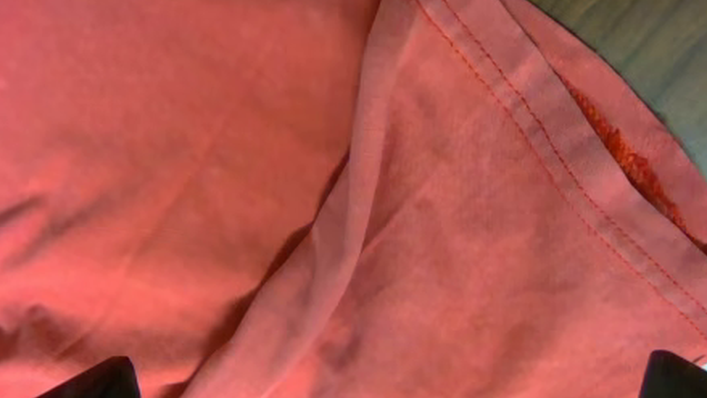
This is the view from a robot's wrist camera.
Operator: What's the z-distance of the spot at (39, 158) from the camera?
Robot: I'd say 21.7 centimeters.
Operator: does the spot at (226, 192) exceed 10 centimeters in distance from the camera
(yes/no)
Robot: yes
Operator: Estimate how far from the lens the spot at (99, 65) is.
Robot: The spot at (99, 65) sits about 19.4 centimeters away.
Operator: How far is the spot at (99, 65) located from the spot at (226, 192)?
Robot: That's roughly 6.4 centimeters.
Operator: Is the spot at (237, 115) or the spot at (157, 384) the nearer one?
Robot: The spot at (237, 115), I think.
Operator: Can you tell if the spot at (189, 248) is more than 40 centimeters away from the camera? (yes/no)
Robot: no
Operator: In this picture, how far from the camera is the spot at (58, 223)?
Robot: About 22.7 centimeters from the camera.
